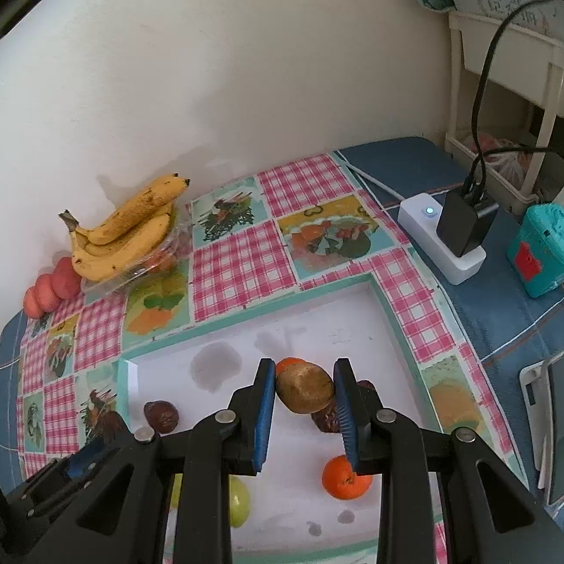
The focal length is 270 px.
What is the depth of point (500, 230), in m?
0.279
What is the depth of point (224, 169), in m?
0.392
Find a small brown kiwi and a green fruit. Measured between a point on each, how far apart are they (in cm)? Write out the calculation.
Small brown kiwi: pixel (303, 386), depth ≈ 10.7 cm
Green fruit: pixel (238, 492), depth ≈ 17.0 cm
Difference across the image ≈ 13.1 cm
Depth difference = 17.0 - 10.7 = 6.3 cm
Straight-line distance = √(difference across the image² + depth difference²) = √(13.1² + 6.3²) = 14.5 cm
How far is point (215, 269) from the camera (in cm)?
31.8
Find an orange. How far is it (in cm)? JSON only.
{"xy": [342, 482], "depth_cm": 15.9}
